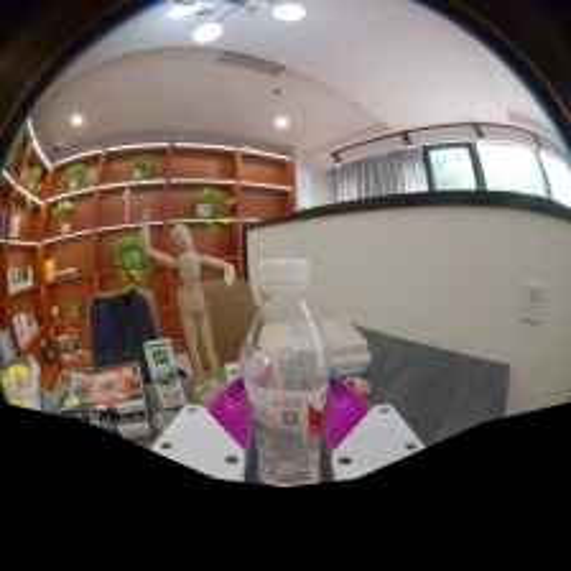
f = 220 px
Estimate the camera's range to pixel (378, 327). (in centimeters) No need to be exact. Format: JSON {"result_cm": 67}
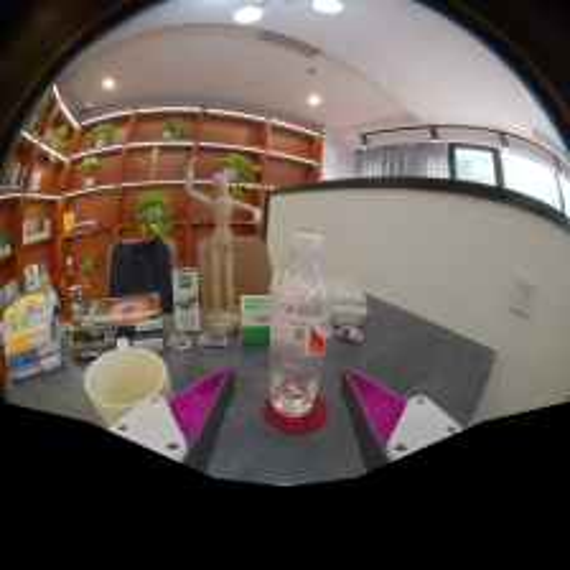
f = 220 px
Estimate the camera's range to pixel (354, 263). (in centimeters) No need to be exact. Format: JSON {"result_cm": 82}
